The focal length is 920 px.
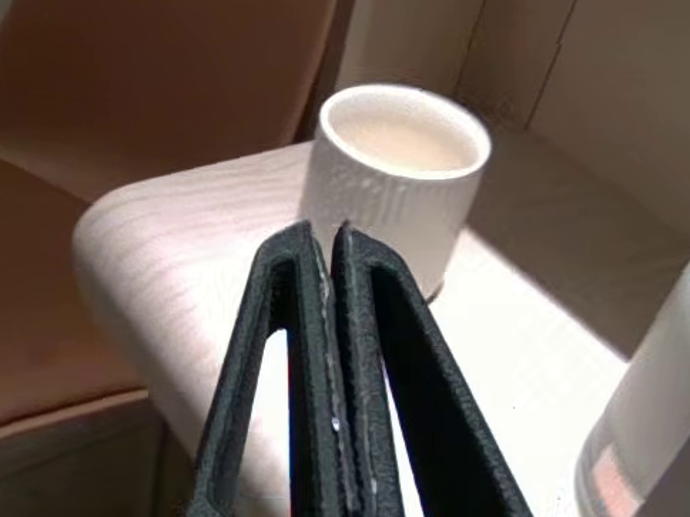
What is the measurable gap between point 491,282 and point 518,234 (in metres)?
0.067

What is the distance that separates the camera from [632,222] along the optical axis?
69.6cm

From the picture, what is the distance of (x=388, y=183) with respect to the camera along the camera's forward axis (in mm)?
491

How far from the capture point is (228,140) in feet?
2.992

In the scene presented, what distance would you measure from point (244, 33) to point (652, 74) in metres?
0.393

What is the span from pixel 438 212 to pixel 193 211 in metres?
0.167

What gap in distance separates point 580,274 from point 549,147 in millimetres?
166

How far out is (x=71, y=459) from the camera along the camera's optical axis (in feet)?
4.506

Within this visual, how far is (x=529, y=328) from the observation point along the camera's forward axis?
578 mm

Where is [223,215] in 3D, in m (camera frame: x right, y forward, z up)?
(-0.078, 0.593, 0.028)

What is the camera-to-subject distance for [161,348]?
1.702ft

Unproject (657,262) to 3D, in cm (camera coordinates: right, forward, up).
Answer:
(21.5, 65.8, -0.4)

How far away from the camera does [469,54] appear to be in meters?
0.765

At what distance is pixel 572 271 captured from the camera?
0.636 metres

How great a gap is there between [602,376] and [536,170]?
22.3 centimetres

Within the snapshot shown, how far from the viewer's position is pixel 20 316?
889 millimetres

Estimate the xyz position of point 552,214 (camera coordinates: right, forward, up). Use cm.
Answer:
(15.0, 68.9, 3.2)

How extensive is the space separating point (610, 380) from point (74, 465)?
3.343 feet
